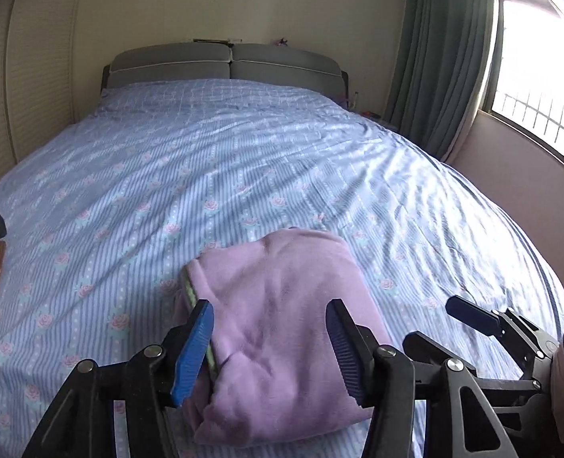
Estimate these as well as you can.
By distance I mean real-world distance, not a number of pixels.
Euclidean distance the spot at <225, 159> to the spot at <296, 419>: 0.455 m.
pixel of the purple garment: <284, 330>
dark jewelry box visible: 0.
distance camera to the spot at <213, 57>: 1.383 m.
